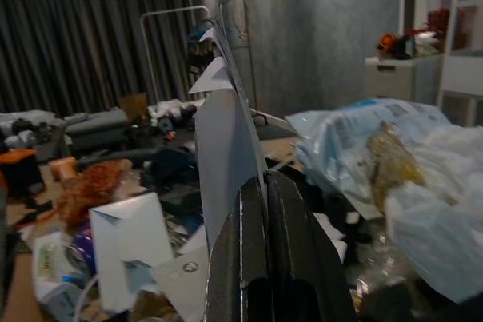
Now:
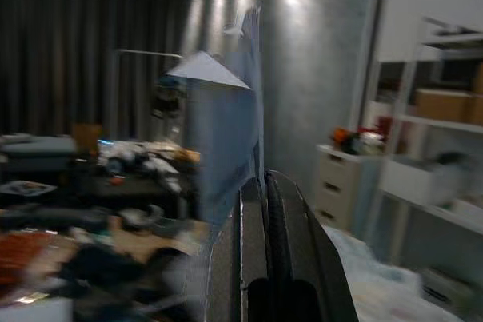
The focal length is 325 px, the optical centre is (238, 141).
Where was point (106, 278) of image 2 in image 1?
[185, 175]
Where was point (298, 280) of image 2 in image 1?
on the gripper
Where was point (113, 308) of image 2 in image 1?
[198, 195]
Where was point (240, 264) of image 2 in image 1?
on the gripper
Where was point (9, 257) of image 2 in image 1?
[97, 183]
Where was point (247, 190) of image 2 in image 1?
on the gripper
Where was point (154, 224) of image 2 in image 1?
hidden
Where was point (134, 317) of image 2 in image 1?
hidden
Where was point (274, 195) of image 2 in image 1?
on the gripper
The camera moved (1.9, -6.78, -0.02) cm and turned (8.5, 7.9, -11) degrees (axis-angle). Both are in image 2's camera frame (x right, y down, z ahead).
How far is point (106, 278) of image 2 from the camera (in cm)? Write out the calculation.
Match in image 1: (185, 175)
Lens distortion: small
Without the rotation = (185, 175) rotated by (-8.5, -7.9, 11) degrees = (125, 211)
Disparity in y = 211 - 278 = -67 px
Pixels from centre = 211 - 141 = 70 px
Depth = (focal length · move down - pixels from centre · move ahead) / disparity = (325 · (-6.78) - 70 · (-0.02)) / (-67) = (-2203.5 - (-1.4)) / (-67) = -2202.1 / (-67) = 32.9 cm
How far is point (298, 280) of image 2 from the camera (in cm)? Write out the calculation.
Match in image 1: it moves with the camera, so can't triangulate
Depth by eye ≈ 6.4 cm
